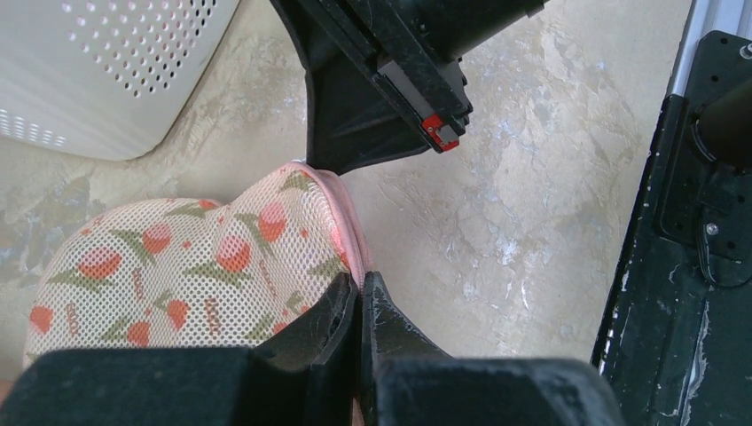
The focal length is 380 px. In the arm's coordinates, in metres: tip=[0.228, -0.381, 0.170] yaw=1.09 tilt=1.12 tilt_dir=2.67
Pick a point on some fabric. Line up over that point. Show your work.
Fabric: at (181, 272)
Where the gripper would land: (374, 301)
Error right in the picture ≈ -0.118 m
Error up in the picture ≈ 0.013 m
Picture right, in the arm's axes = (cos(yaw), sin(yaw)) = (cos(1.09), sin(1.09)) = (0.462, 0.887)
Picture up, in the arm's axes = (-sin(yaw), cos(yaw)) = (-0.887, 0.462)
Move = error right × picture right + error up × picture up = -0.118 × (0.462, 0.887) + 0.013 × (-0.887, 0.462) = (-0.066, -0.099) m
Goal = tip + move = (0.228, -0.381) + (-0.066, -0.099) = (0.162, -0.480) m
Distance to move = √((-0.066)² + (-0.099)²) = 0.119 m
Already lined up (within 0.02 m)? 0.119 ≥ 0.02, so no
